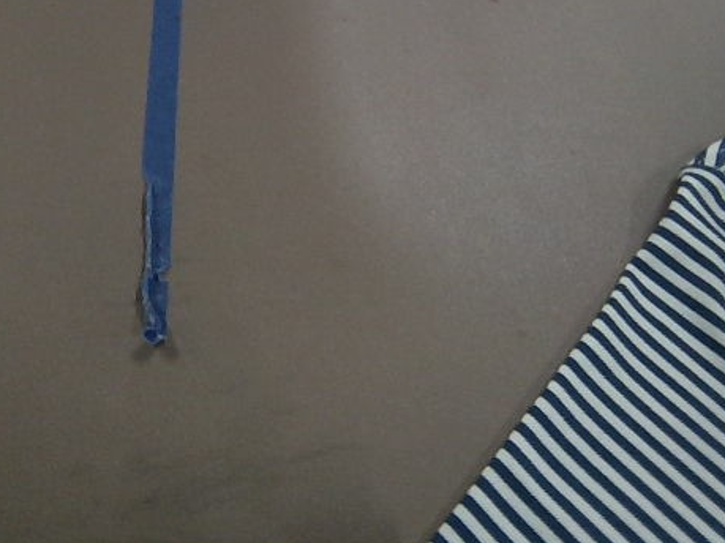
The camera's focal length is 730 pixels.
Query: Of the two, the spot at pixel (x=32, y=366) and the spot at pixel (x=383, y=13), which is closest to the camera?
Result: The spot at pixel (x=32, y=366)
Query: Of the two, the spot at pixel (x=307, y=426) and the spot at pixel (x=427, y=179), which is closest to the camera?
Result: The spot at pixel (x=307, y=426)
Query: depth of the spot at pixel (x=114, y=142)
(in millimetres)
Result: 226mm
Query: Tell me the distance between the camera and the spot at pixel (x=492, y=337). (in millimetres)
Result: 217mm
Query: How far off is the spot at pixel (x=275, y=104) from whoever took this picture, in millimetres?
Result: 242mm
